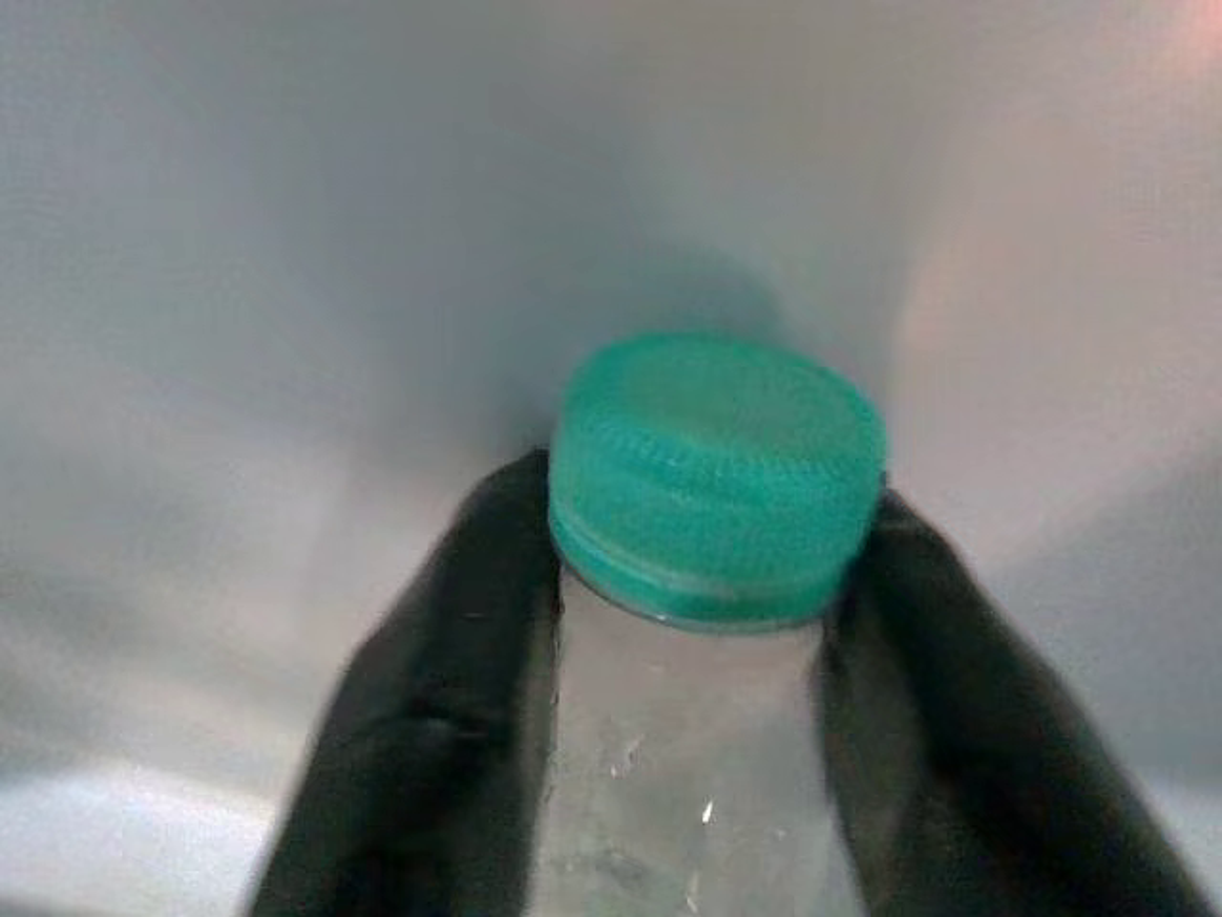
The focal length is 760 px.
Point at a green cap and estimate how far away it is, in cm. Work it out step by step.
Position in the image: (716, 476)
Opposite edges: (552, 444), (871, 521)
Size in the image = sqrt((871 - 552)^2 + (521 - 444)^2) = 328 px
True size: about 3.2 cm
Depth = focal length * true size / size in the image = 760 * 3.2 / 328 = 7.4 cm
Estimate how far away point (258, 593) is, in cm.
10.8
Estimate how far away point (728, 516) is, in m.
0.069
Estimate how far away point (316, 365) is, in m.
0.084
